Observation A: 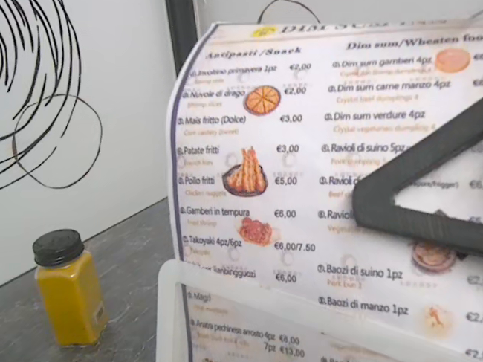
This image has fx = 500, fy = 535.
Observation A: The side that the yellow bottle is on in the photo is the left.
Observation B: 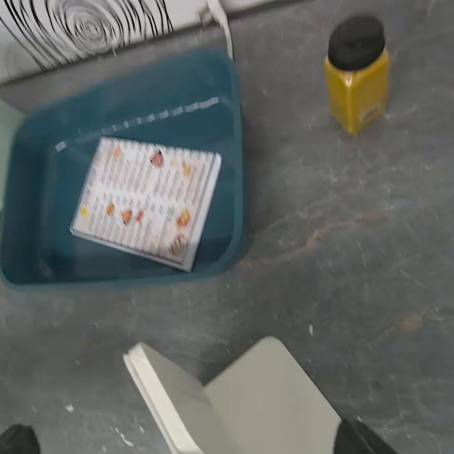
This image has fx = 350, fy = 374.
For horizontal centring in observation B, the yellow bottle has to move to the left.
